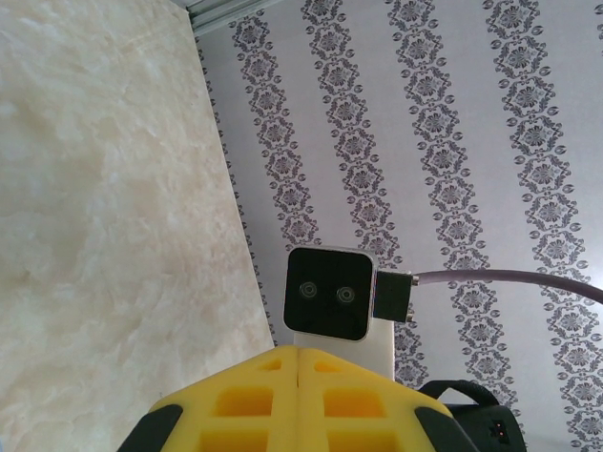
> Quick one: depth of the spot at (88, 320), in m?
Approx. 0.310 meters
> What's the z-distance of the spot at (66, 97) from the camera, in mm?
Approx. 339 millimeters
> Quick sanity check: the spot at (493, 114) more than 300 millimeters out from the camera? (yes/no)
Yes
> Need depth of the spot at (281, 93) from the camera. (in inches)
Approx. 26.4 inches
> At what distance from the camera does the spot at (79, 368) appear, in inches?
Approx. 11.5 inches
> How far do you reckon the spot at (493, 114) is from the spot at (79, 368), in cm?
Approx. 62.8 centimeters
